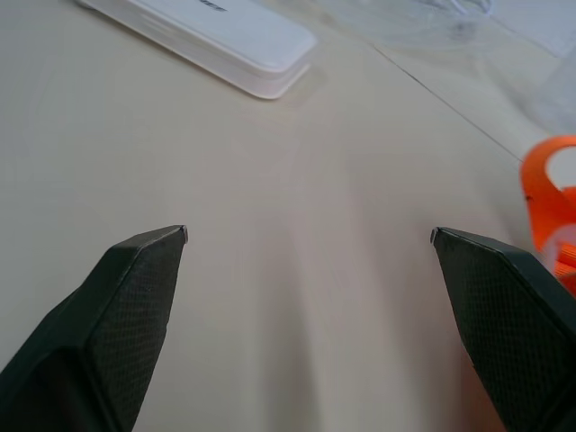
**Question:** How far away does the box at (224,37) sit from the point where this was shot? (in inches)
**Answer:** 8.7 in

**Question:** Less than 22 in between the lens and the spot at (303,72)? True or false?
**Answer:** True

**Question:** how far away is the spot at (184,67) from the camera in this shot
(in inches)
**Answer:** 9.1 in

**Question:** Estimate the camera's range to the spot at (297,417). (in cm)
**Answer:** 12.9 cm

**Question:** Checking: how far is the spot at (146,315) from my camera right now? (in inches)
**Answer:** 2.9 in

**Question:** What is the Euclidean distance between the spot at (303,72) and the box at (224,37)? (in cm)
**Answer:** 7.2 cm

